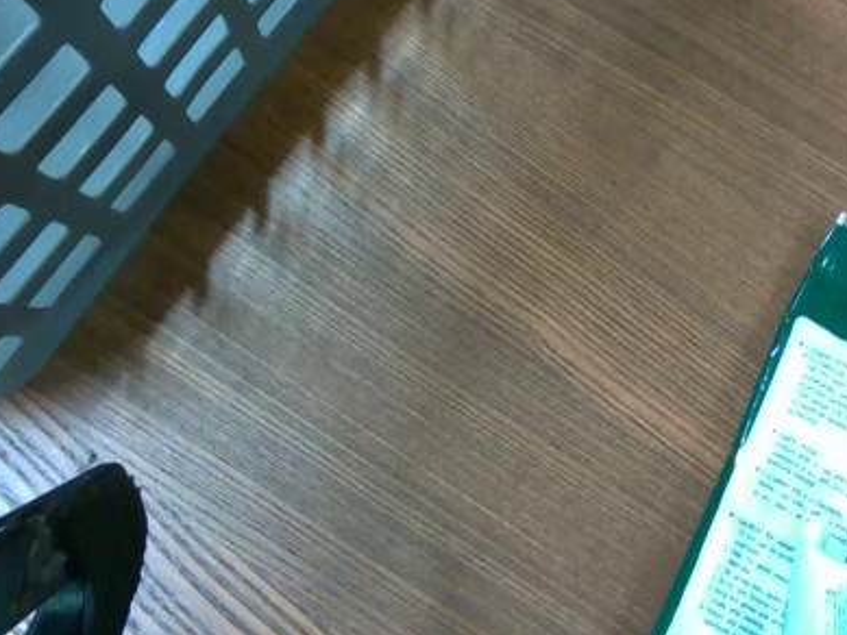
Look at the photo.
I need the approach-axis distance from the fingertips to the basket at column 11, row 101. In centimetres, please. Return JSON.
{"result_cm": 7.7}

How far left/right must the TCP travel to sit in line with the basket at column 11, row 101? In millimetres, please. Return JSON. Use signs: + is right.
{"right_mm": -106}

